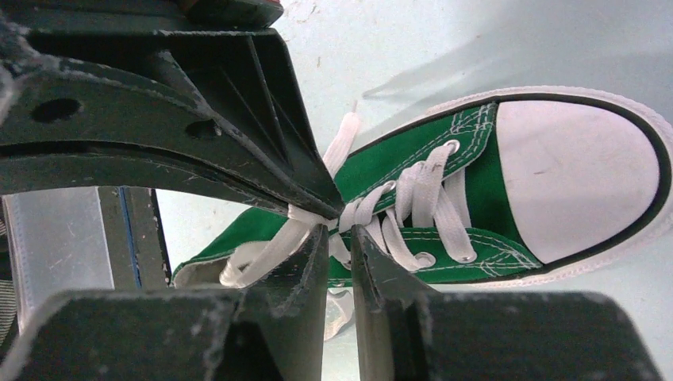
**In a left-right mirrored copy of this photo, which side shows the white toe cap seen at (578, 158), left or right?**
Left.

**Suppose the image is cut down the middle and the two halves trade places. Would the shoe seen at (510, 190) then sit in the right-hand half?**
No.

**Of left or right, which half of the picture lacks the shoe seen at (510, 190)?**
Left.

